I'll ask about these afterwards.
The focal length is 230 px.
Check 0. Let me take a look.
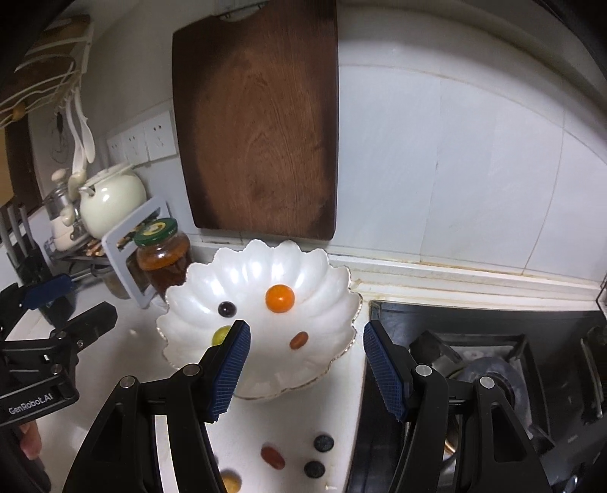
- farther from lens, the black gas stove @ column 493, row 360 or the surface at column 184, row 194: the surface at column 184, row 194
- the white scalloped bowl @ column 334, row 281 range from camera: 35 cm
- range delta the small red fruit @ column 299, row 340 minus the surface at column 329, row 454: 11 cm
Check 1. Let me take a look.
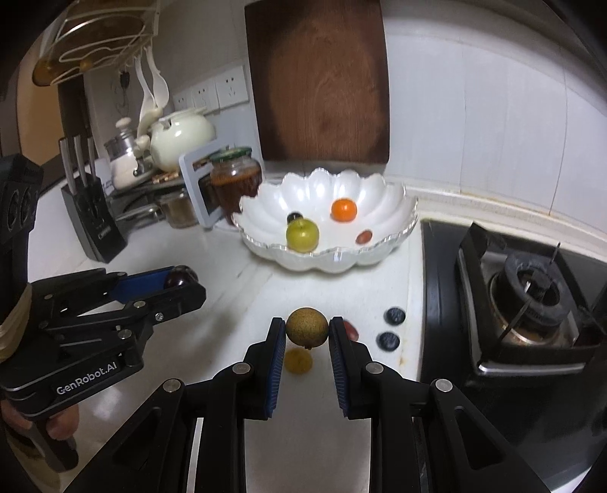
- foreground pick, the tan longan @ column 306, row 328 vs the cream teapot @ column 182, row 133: the tan longan
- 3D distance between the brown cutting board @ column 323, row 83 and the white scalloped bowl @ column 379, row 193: 23 cm
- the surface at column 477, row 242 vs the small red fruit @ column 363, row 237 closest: the surface at column 477, row 242
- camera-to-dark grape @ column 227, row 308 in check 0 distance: 34 cm
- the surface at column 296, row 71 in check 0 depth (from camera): 22 cm
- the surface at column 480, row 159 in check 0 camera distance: 25 cm
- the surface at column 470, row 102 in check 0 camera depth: 21 cm
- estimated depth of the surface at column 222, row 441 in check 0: 20 cm
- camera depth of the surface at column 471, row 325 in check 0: 30 cm
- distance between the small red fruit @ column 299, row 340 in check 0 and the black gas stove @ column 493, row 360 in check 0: 27 cm
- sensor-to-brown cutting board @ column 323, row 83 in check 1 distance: 33 cm
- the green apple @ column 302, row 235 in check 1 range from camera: 31 cm
